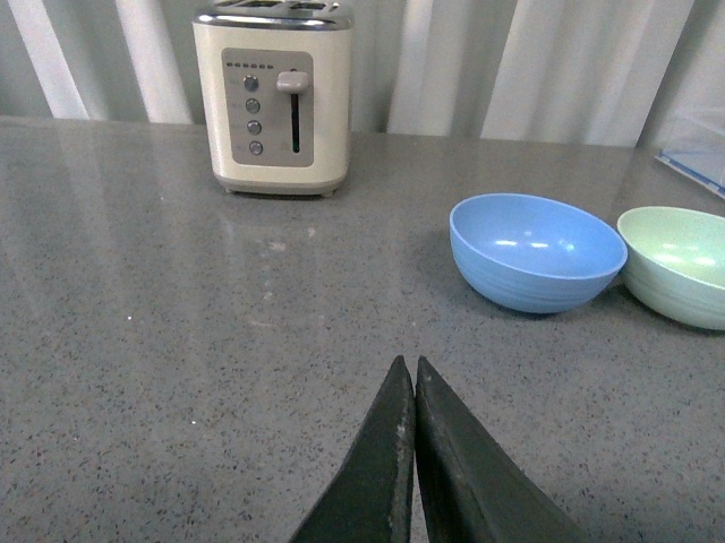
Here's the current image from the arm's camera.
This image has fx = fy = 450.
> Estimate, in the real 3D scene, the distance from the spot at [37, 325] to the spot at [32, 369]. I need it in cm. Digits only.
4.7
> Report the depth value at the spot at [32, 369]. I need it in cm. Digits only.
28.4
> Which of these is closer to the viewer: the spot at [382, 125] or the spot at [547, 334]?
spot at [547, 334]
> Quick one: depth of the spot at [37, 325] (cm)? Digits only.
31.8
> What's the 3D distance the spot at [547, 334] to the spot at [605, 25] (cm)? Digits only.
57.5
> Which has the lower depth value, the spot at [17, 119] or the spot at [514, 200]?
spot at [514, 200]
